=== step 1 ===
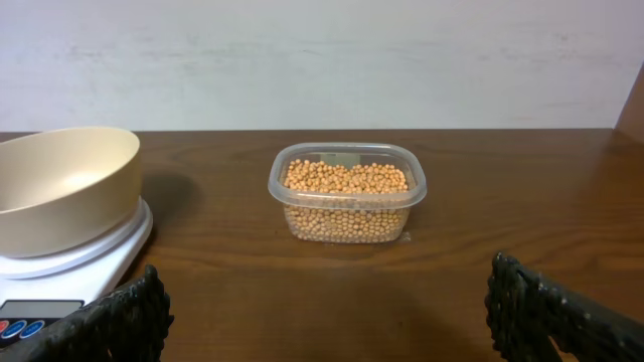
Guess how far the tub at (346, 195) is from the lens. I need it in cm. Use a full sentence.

The estimated depth of the tub at (346, 195) from the camera is 30.2 cm.

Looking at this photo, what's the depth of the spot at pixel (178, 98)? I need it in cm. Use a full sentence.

Measured from the camera, the spot at pixel (178, 98) is 58.8 cm away.

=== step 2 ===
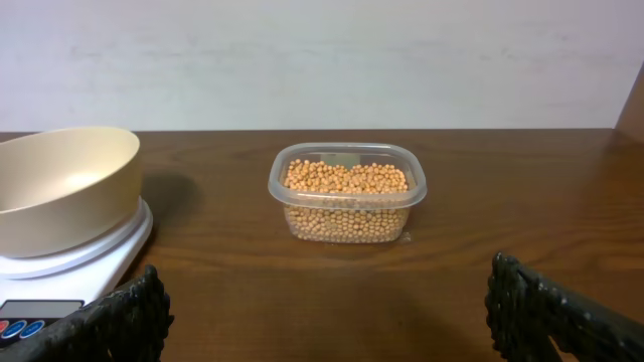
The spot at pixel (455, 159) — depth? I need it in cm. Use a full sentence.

From where the picture was taken, the spot at pixel (455, 159) is about 51.7 cm away.

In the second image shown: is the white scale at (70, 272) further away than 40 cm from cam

No.

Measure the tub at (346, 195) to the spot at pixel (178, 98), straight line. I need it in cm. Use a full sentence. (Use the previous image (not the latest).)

The real-world distance between the tub at (346, 195) and the spot at pixel (178, 98) is approximately 43.1 cm.

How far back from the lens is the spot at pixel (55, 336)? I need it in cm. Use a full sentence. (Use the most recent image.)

The photo places the spot at pixel (55, 336) at a depth of 6.4 cm.

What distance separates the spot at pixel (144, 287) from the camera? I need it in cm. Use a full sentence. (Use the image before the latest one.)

The spot at pixel (144, 287) appears at a camera distance of 8.7 cm.

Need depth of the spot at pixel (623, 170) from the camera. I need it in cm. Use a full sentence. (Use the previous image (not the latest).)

The photo places the spot at pixel (623, 170) at a depth of 48.5 cm.

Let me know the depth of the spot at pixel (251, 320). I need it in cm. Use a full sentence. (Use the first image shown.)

The depth at the spot at pixel (251, 320) is 27.6 cm.

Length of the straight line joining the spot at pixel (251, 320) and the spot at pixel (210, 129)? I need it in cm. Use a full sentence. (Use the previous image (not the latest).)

The straight-line distance between the spot at pixel (251, 320) and the spot at pixel (210, 129) is 43.2 cm.

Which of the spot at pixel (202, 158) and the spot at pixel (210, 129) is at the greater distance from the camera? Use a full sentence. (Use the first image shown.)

Ranking the spot at pixel (202, 158) and the spot at pixel (210, 129) by depth, the farther comes out as the spot at pixel (210, 129).

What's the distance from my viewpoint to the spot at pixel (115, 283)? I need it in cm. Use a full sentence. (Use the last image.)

By my estimate, the spot at pixel (115, 283) is 29.3 cm from the camera.

